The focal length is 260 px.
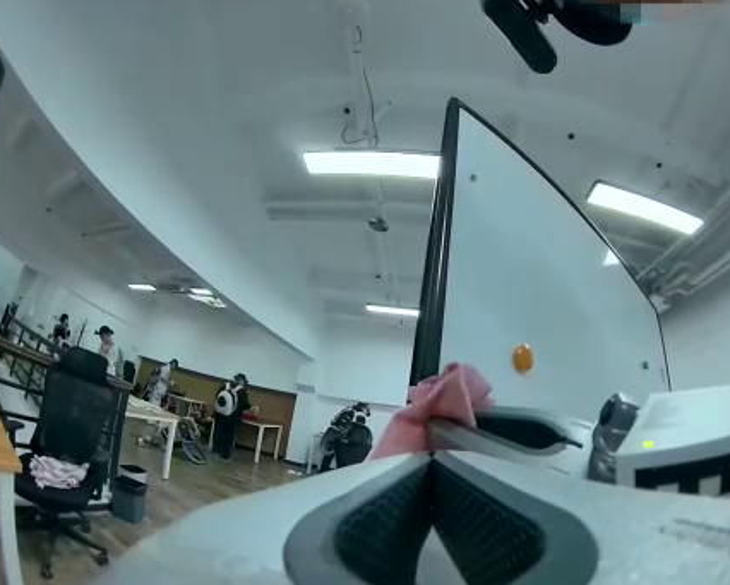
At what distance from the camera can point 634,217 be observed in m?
1.925

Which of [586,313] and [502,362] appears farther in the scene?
[586,313]

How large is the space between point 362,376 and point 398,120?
3.686 meters

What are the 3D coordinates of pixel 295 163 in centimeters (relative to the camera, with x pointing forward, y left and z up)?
(279.0, 79.5, 141.3)

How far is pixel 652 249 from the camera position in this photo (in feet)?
6.391

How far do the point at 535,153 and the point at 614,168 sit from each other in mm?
848

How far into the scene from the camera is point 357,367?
4.368 m

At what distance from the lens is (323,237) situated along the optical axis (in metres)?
3.542

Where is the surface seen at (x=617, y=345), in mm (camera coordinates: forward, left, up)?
(375, -522, -103)

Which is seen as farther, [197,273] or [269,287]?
[269,287]

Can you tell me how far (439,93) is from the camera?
1868 millimetres

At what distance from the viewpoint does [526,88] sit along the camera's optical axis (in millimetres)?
1566

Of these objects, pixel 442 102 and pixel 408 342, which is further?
pixel 408 342

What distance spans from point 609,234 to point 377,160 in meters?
2.729

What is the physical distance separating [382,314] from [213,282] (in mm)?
2703

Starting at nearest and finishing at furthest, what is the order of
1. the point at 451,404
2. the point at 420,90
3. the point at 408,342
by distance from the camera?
the point at 451,404 < the point at 420,90 < the point at 408,342

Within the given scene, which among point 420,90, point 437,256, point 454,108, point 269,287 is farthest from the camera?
point 269,287

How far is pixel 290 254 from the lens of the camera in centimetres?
390.2

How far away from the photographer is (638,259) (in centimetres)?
211.6

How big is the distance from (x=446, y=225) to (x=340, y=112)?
8.350 ft

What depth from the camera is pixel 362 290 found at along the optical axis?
169.71 inches

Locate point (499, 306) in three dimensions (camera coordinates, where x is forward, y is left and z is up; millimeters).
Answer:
(257, -146, -13)

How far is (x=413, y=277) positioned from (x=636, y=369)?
11.150ft
